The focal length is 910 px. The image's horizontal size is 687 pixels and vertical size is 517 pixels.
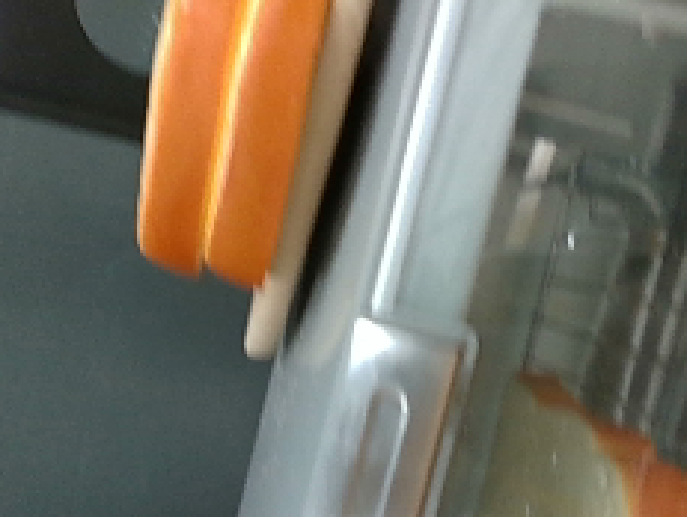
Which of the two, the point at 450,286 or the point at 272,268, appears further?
the point at 272,268

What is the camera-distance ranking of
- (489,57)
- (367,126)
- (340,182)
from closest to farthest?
1. (489,57)
2. (367,126)
3. (340,182)

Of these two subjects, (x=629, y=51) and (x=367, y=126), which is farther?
(x=367, y=126)

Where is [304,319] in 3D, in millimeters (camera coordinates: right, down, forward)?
(-13, 20, 301)

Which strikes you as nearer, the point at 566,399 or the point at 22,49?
the point at 566,399

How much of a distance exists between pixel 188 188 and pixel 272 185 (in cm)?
2.5

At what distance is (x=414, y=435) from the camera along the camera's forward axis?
0.164 m

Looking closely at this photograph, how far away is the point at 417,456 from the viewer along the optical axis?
0.164 meters

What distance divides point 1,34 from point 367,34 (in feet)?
0.579

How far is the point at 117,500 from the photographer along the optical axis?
1.944 ft

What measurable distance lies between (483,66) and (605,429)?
13.6 cm

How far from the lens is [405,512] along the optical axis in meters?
0.164

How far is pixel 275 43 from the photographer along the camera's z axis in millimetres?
247

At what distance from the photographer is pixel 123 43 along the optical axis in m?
0.505

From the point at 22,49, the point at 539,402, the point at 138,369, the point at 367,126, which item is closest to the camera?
the point at 367,126

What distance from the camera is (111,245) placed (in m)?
0.544

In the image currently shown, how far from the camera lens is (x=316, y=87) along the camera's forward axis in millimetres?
258

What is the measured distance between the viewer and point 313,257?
0.311 meters

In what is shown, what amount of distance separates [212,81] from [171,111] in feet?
0.048

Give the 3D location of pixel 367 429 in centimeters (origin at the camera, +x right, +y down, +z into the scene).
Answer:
(0.4, 3.1, 16.5)

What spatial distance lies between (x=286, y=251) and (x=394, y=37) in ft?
0.245

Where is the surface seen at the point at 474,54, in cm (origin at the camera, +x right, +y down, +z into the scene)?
(3.0, -4.7, 21.2)

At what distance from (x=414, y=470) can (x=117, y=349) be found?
42.6 centimetres
